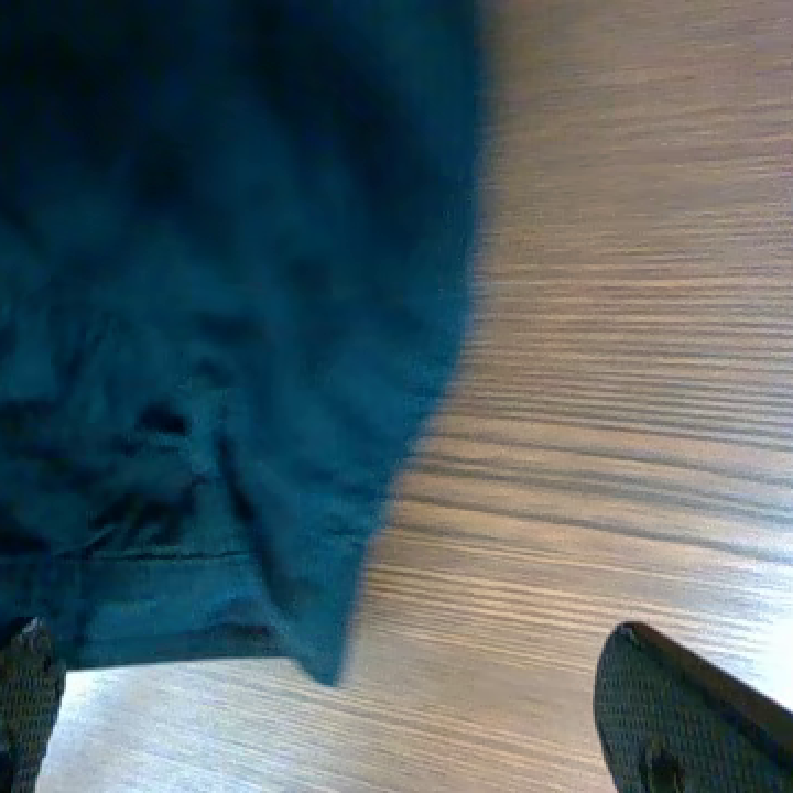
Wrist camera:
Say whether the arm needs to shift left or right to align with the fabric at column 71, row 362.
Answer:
left
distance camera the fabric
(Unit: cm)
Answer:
23.4
